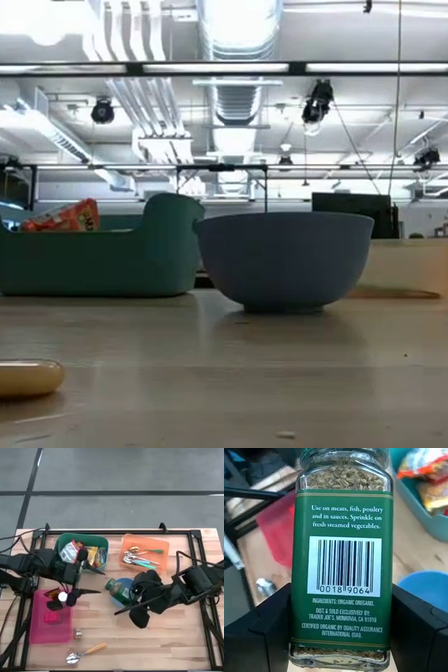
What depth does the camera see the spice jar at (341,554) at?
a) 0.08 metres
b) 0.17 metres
a) 0.08 metres
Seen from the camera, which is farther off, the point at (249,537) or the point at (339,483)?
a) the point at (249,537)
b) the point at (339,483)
a) the point at (249,537)
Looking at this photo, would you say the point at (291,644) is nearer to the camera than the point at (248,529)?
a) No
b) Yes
b) Yes
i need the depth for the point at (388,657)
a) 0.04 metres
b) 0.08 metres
b) 0.08 metres
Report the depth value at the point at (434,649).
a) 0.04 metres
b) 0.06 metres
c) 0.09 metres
b) 0.06 metres
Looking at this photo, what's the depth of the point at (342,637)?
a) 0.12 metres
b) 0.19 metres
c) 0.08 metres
c) 0.08 metres
